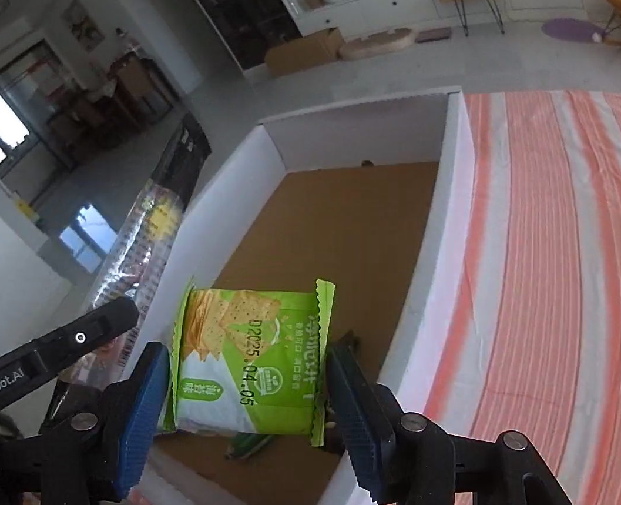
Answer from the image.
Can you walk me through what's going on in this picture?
A black two-fingered gripper is holding a small green snack pack over an open box with white sides and a brown bottom. The box sits beside a red-and-white striped cloth, and a shiny clear package with a dark end lies along its other side. Behind it is a room with a pale, glossy floor, a dining area and a cardboard box near the far wall.
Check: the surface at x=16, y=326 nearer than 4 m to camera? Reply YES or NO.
YES
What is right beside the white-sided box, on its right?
A red-and-white striped cloth is spread out to the right of the box.
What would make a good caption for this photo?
A robotic gripper holds a wrapped snack over an open box in a home.
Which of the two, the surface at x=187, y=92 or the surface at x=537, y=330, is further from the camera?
My answer is the surface at x=187, y=92.
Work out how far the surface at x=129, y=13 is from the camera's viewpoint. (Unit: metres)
3.22 m.
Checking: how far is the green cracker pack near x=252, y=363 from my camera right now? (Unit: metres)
It's about 0.11 m away.
